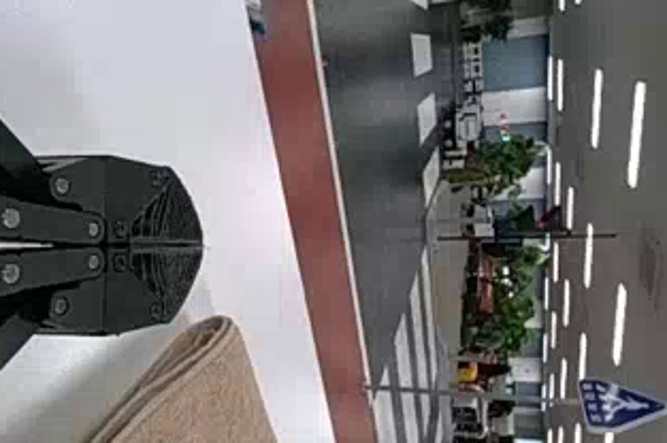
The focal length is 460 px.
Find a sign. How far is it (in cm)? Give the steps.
Position in the image: (616, 409)
Edges: (582, 406), (665, 406)
Size in the image = 665 - 582 = 83 px
Physical size ≈ 51.1 cm
Distance = focal length · physical size / size in the image = 460 · 51.1 / 83 = 283.2 cm
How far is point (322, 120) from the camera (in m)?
2.999
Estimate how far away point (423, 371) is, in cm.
620.3
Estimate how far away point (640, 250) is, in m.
5.513
